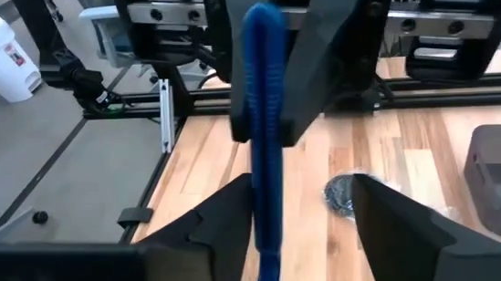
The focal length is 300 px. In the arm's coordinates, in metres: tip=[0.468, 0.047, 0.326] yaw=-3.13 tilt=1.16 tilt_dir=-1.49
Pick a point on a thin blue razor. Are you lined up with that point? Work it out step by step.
Thin blue razor: pixel (263, 116)
Spot straight below the gripper: (303, 185)
Offset right in the image ≈ -0.008 m
Offset up in the image ≈ -0.002 m
Image right, in the arm's axes = (cos(yaw), sin(yaw)) = (cos(-3.13), sin(-3.13)) = (-1.000, -0.012)
Image up, in the arm's axes = (-sin(yaw), cos(yaw)) = (0.012, -1.000)
Move = offset right · image right + offset up · image up = -0.008 · (-1.000, -0.012) + (-0.002) · (0.012, -1.000) = (0.008, 0.002) m
Goal = tip + move = (0.468, 0.047) + (0.008, 0.002) = (0.476, 0.049) m
Distance to move = √(0.008² + 0.002²) = 0.008 m
Lined up (within 0.02 m)? 0.008 < 0.02, so yes
